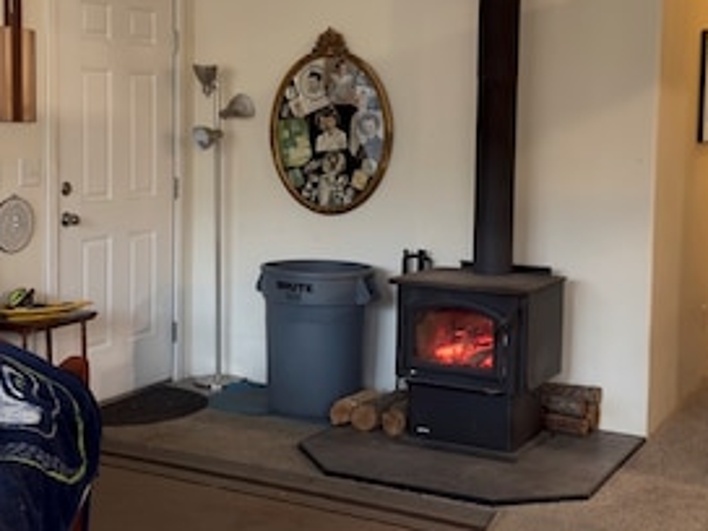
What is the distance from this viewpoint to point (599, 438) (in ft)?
14.0

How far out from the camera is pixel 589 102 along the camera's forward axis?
4255 mm

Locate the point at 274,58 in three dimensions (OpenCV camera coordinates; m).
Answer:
(-0.40, -1.05, 4.97)

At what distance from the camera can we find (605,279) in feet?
14.1

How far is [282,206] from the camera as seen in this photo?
16.6 feet

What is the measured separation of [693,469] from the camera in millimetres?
3963

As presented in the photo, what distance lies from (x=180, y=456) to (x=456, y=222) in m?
1.61

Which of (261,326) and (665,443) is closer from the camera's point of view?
(665,443)

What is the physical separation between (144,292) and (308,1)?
5.47 feet

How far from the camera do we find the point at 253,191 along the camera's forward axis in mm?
5124

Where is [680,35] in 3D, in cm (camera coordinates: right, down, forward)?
(144, -102, 441)

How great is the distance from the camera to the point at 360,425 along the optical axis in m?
4.35

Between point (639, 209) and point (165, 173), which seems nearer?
point (639, 209)

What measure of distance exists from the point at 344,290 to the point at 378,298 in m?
0.24

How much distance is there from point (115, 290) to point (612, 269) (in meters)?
2.31

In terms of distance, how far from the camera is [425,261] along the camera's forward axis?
14.9ft

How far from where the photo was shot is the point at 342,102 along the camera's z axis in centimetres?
479

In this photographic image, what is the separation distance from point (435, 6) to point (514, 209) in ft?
3.33

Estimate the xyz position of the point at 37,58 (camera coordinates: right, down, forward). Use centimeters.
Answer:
(-138, -90, 424)

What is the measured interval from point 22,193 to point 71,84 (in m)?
0.56

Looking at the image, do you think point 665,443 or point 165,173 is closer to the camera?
point 665,443
